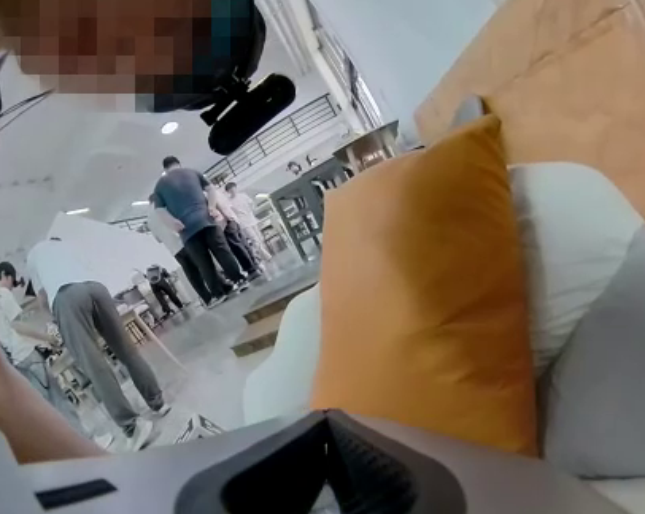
distance from the orange cushion at 426,292 to point 363,332 in cm? A rough figure will do.

10

When you look at this picture and think about how far things are from the camera, which would you say is nearer, point 469,183 or point 355,330?

point 469,183

Which is closer to where the photo was taken from, point 363,332 or the orange cushion at 426,292?

orange cushion at 426,292

how far is point 469,183 from point 513,372 in real life
Give it in cm. A rough figure will do.

23

Need the farther of point 513,372 and point 204,384 from the camera.

point 204,384

Determine the additional camera distance of point 212,267 over point 536,218. Give it in cm. A rough figure will do.

192

